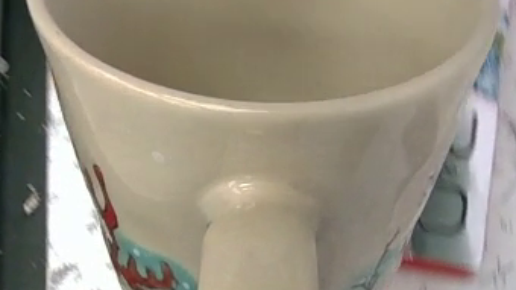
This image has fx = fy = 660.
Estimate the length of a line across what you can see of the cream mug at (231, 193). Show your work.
Physical size ≈ 7.5 cm
Opposite edges: (105, 234), (456, 123)
Apparent size = √((456 - 105)² + (234 - 123)²) = 368 px
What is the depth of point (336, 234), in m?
0.123
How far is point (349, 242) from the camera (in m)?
0.128
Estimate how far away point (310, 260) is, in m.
0.107
